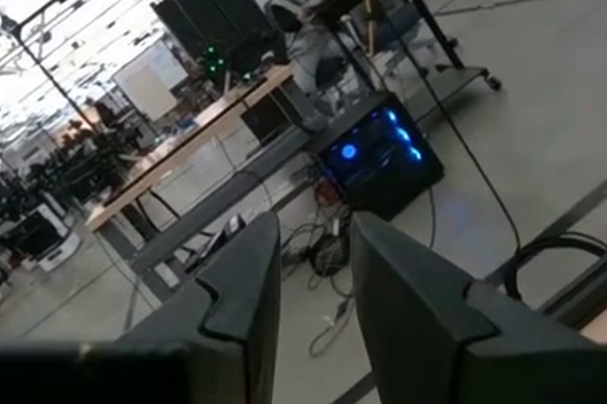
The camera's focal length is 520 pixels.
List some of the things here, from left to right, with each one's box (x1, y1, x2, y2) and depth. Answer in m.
1. whiteboard: [116, 66, 177, 121], 2.584 m
2. black computer tower: [308, 92, 444, 221], 2.448 m
3. office chair: [345, 2, 435, 77], 3.260 m

